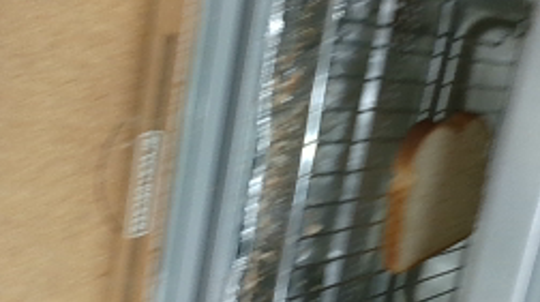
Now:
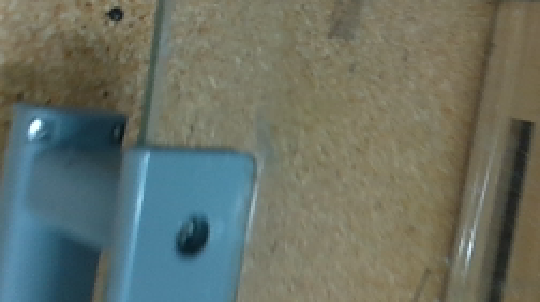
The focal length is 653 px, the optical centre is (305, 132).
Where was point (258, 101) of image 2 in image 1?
out of view
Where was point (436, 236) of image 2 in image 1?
[123, 103]
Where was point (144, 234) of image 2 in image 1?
out of view
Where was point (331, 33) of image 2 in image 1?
out of view
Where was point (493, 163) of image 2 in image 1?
[157, 58]
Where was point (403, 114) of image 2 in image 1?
[86, 26]
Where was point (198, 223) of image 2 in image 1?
out of view
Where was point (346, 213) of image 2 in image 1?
[43, 85]
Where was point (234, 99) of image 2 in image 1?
out of view
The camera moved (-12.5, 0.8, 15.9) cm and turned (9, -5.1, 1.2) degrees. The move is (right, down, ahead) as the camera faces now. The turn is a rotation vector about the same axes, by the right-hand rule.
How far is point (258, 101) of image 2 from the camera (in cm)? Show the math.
Same point in image 1: out of view, so can't triangulate
Estimated depth ≈ 18.7 cm
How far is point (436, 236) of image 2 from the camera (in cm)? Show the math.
Same point in image 1: (123, 103)
Lens distortion: small
Corrected for the turn = (123, 103) rotated by (-9, 5.1, -1.2) degrees = (184, 209)
Shift in x = 184 − 436 = -252 px
Pixels from centre = 184 − 305 = -121 px
Depth = (focal length × move right − pixels from centre × move ahead) ÷ shift = (653 × (-12.5) − (-121) × 15.9) ÷ (-252) = (-8162.5 − (-1923.9)) ÷ (-252) = -6238.6 ÷ (-252) = 24.8 cm
